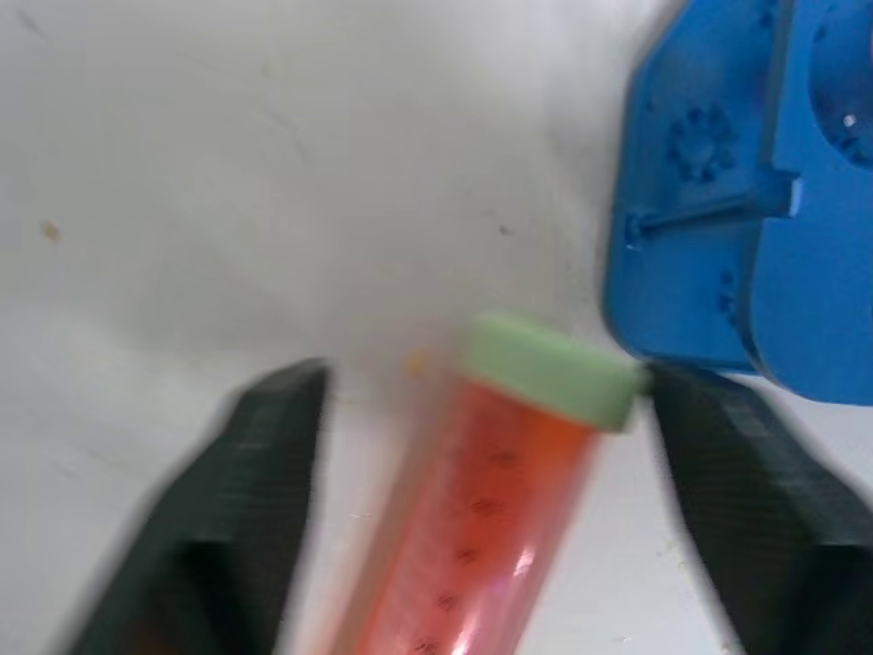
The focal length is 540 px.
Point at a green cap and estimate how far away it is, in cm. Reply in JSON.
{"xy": [549, 370], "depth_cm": 10.1}
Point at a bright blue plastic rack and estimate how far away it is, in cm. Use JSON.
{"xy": [744, 191], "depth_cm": 8.9}
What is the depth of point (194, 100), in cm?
10.4
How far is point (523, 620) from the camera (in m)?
0.117
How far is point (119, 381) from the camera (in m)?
0.106
